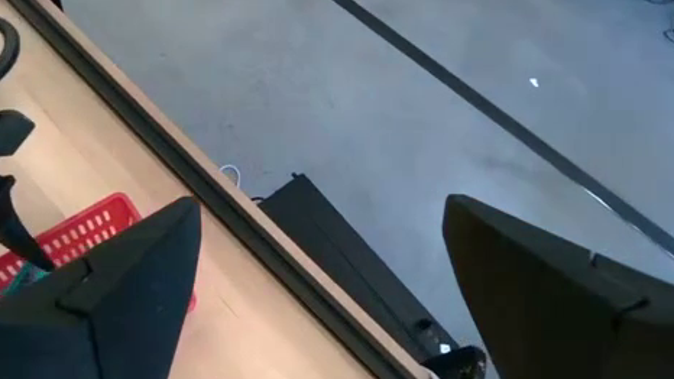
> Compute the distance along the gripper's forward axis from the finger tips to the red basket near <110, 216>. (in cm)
24 cm.
